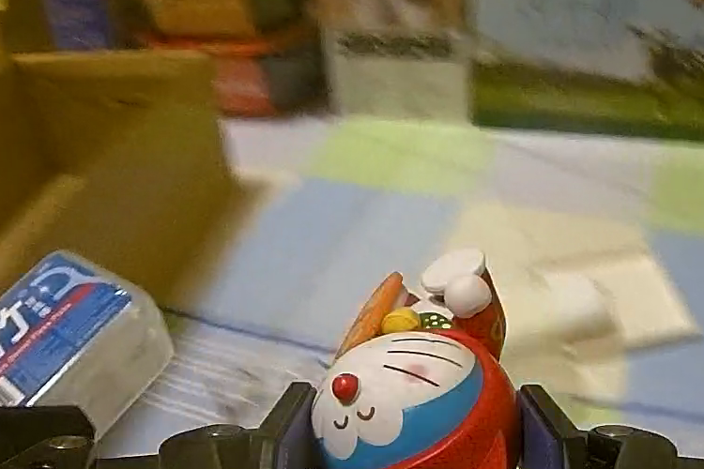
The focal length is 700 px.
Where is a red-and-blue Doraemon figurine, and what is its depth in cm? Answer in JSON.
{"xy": [415, 405], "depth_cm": 11.6}
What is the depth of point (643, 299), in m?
0.46
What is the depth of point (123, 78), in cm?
52.8
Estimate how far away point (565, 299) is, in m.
0.43
